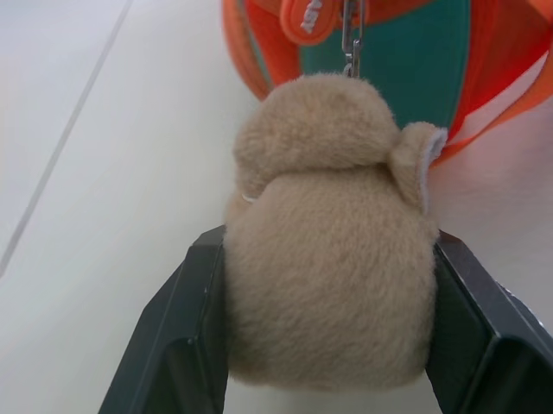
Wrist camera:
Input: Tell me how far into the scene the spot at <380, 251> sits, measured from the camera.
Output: Approx. 67 mm.
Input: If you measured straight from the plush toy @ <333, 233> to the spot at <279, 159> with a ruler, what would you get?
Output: Approx. 22 mm.
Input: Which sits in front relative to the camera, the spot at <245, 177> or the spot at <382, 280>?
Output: The spot at <382, 280>.
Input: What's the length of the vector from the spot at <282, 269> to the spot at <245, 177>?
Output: Approx. 28 mm.
